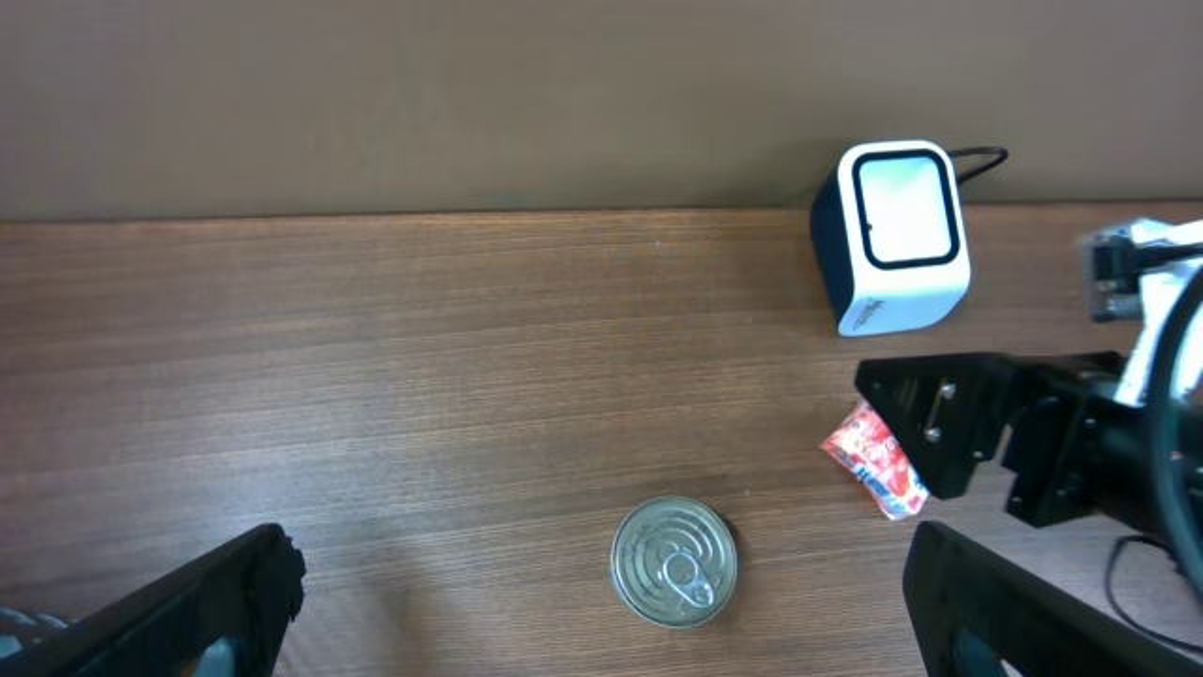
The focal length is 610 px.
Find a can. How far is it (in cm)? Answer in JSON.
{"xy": [673, 566], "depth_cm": 36.1}
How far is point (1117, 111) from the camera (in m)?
0.458
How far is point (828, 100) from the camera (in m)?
0.428
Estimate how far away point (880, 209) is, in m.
0.421
